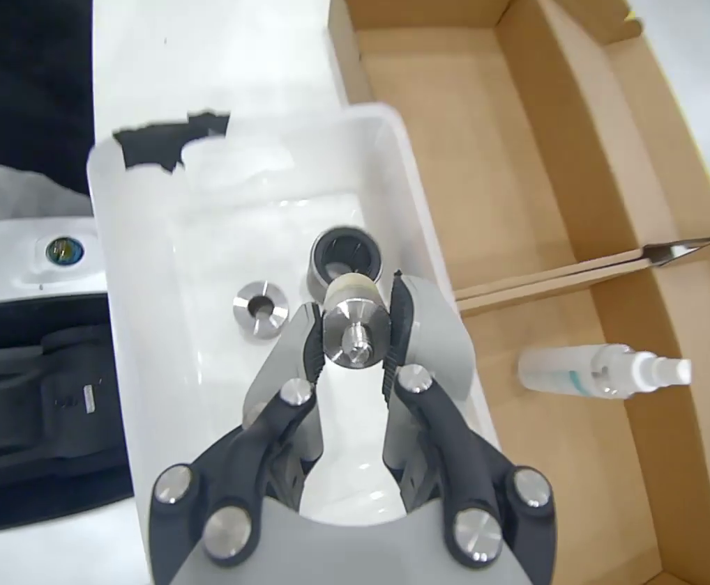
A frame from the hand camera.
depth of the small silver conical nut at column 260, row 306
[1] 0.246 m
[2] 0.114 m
1
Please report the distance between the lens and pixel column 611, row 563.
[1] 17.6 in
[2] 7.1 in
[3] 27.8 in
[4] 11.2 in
4
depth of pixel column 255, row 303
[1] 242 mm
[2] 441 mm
1
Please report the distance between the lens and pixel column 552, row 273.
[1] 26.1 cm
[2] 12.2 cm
1
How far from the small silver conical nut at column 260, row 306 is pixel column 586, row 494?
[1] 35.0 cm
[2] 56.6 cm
1
